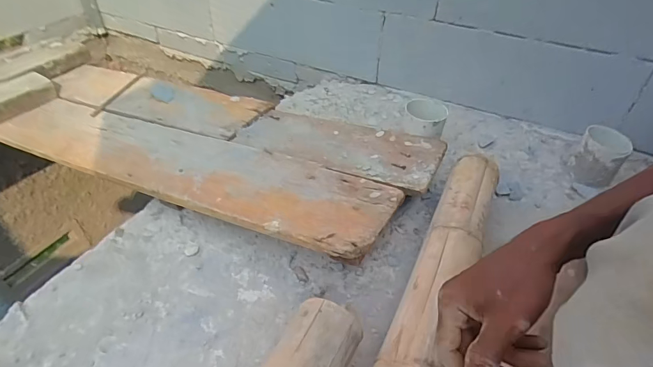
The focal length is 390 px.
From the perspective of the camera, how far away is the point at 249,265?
68.0 cm

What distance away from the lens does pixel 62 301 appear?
2.024 ft

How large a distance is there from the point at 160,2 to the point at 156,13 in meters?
0.055

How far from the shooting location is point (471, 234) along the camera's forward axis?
0.594m

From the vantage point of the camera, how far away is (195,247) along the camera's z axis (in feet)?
2.292

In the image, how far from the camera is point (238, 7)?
119.3cm

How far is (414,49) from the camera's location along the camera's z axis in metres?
1.014

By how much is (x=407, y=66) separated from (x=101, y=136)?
0.763m

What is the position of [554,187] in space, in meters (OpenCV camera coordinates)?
(0.479, 0.009, 0.830)

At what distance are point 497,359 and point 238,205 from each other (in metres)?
0.464

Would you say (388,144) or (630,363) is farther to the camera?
(388,144)

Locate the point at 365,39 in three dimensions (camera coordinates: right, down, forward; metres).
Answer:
(0.110, -0.411, 1.127)

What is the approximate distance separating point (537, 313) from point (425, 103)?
1.893ft

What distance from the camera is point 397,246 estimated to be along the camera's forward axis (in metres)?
0.710

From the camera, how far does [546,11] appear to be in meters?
0.861

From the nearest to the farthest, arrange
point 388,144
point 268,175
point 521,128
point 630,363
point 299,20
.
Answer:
point 630,363
point 268,175
point 388,144
point 521,128
point 299,20

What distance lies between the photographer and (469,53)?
950 mm

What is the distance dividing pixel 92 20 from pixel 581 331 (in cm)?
177.7

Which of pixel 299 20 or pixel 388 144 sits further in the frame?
pixel 299 20

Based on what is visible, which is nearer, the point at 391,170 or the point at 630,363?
the point at 630,363

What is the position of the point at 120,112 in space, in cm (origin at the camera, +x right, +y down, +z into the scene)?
(-50.1, -17.3, 96.0)

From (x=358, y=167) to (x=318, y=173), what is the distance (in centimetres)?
7.8

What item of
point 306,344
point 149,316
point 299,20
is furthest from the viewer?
point 299,20
